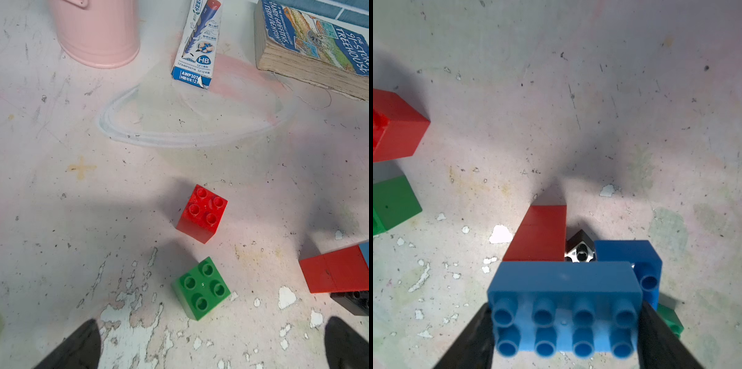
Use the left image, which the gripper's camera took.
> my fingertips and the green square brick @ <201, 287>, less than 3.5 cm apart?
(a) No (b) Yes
a
